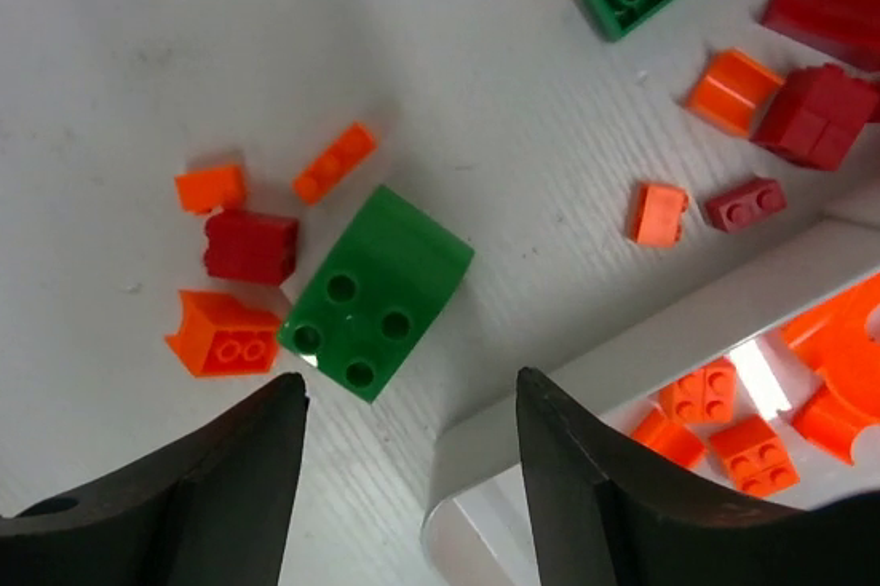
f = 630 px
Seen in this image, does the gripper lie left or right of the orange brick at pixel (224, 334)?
Right

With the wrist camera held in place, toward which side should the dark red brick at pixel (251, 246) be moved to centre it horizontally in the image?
Right

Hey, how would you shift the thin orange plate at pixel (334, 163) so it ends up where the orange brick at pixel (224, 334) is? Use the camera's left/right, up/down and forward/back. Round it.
3cm to the left, 4cm down, 0cm forward

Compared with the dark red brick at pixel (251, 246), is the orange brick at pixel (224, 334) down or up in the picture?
Down

